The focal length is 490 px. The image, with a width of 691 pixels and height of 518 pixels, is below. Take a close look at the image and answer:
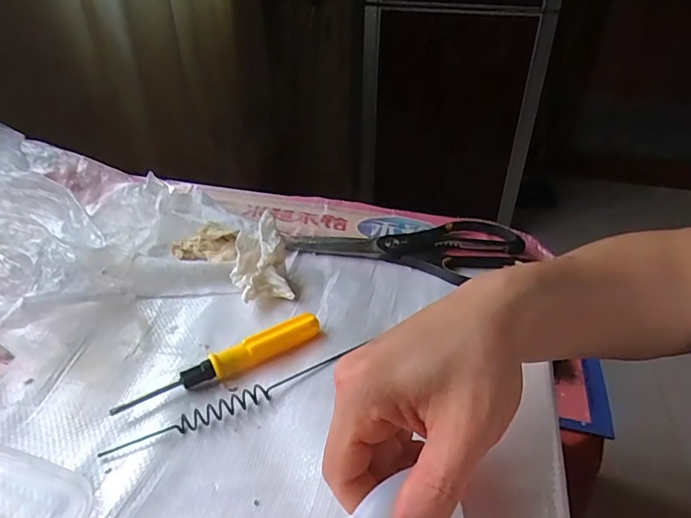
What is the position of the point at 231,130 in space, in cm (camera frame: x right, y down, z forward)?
(-36.4, -40.8, 156.3)

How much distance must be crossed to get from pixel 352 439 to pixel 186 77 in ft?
4.155

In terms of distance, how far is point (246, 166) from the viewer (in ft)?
5.429

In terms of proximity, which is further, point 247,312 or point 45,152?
point 45,152

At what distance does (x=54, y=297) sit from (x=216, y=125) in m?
1.270

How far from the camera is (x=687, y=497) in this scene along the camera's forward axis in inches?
55.76

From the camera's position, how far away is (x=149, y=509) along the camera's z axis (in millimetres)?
264

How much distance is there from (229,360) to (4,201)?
1.031 feet

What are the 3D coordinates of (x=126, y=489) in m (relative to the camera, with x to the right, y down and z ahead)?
(-0.122, 0.128, 0.273)

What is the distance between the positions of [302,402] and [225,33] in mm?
1334

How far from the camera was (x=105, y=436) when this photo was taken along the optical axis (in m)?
0.300

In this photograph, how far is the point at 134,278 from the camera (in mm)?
413

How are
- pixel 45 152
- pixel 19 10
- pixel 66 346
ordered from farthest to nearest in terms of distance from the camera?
pixel 19 10, pixel 45 152, pixel 66 346

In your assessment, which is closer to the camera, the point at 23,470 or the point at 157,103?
the point at 23,470

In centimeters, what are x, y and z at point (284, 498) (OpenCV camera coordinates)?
(-3.3, 13.2, 26.9)

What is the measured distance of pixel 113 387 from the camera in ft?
1.092

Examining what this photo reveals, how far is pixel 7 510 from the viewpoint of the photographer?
260 mm

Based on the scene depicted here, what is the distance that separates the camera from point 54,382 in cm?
33.5

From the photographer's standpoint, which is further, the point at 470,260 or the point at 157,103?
the point at 157,103

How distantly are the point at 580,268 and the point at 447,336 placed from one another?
0.116 m

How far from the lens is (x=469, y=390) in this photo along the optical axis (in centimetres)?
20.8

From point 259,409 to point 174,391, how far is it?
0.190 feet

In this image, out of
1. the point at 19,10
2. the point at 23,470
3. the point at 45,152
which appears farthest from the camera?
the point at 19,10
